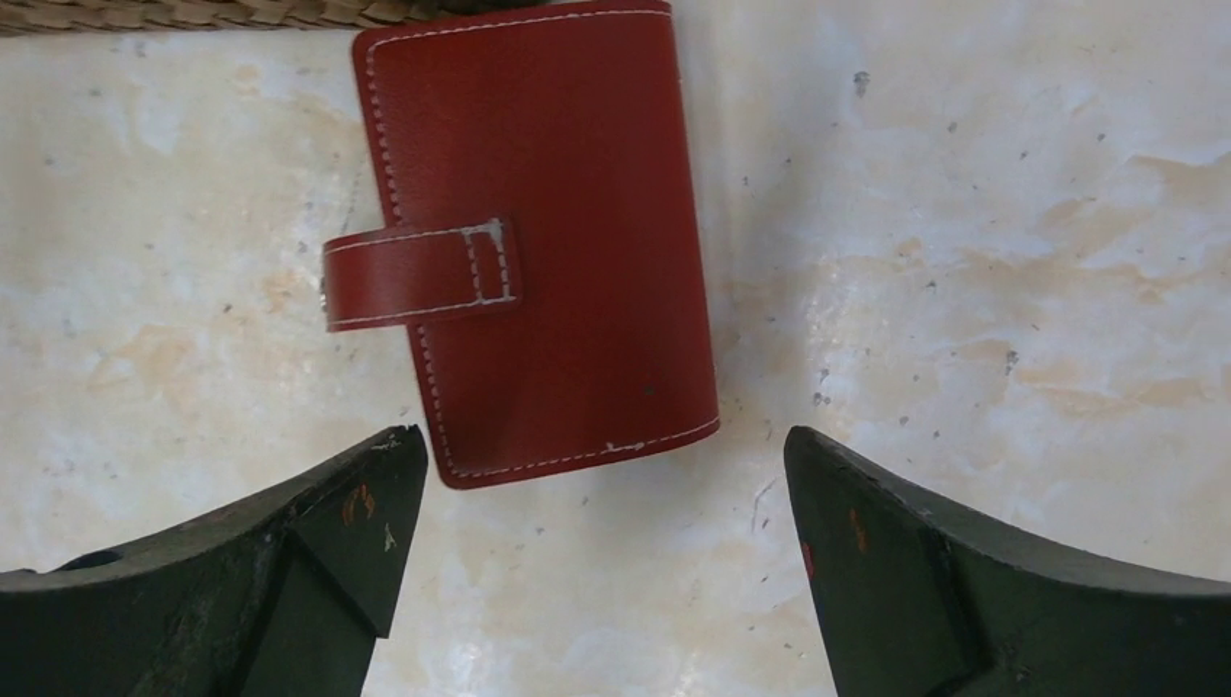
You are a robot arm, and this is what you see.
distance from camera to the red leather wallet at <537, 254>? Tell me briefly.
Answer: Estimated at 0.141 metres.
